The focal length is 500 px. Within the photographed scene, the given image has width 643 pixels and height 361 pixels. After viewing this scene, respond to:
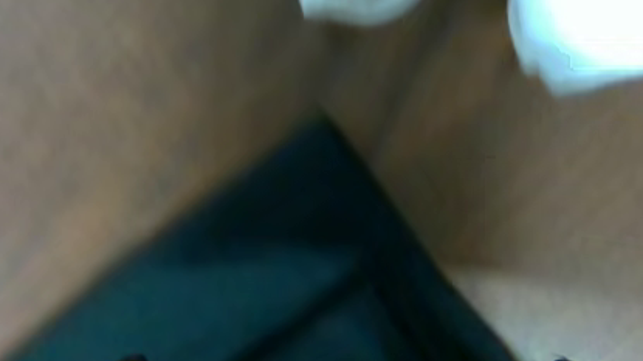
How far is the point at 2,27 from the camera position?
0.175 meters

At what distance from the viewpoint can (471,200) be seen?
5.45 inches

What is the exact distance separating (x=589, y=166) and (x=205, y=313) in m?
0.120

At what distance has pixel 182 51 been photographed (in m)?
0.160

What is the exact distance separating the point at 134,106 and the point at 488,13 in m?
0.110

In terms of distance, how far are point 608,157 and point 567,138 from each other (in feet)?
0.038

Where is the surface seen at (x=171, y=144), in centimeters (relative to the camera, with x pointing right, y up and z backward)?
(-4.7, 1.1, -16.1)

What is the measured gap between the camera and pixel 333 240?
148mm

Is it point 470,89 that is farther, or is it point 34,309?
point 34,309

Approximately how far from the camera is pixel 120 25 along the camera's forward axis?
16.5cm

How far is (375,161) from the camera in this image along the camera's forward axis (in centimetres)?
14.5

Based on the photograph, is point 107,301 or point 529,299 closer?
point 529,299

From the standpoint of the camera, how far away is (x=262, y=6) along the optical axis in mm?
154

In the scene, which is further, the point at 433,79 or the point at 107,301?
the point at 107,301

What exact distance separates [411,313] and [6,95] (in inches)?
5.93

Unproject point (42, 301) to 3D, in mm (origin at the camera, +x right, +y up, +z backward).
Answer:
(-94, -41, -172)

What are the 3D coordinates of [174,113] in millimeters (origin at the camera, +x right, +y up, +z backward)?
(-45, 20, -161)

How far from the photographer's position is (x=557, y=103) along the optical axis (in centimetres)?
13.4

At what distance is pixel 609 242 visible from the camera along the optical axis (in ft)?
0.425

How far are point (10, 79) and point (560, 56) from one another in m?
0.169

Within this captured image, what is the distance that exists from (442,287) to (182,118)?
9.4cm
